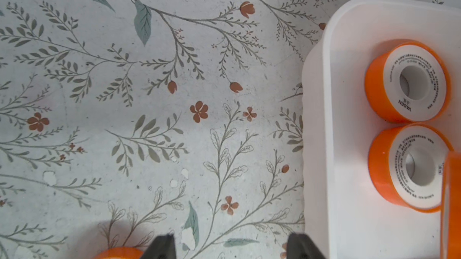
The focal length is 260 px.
Hey, how wide's the orange roll located at 407,77, in cm?
The span of the orange roll located at 407,77 from edge to edge is 7.6 cm.
In this picture, how far from the camera is the orange roll located at 407,77, in cm?
From the lens, the orange roll located at 407,77 is about 24.8 cm away.
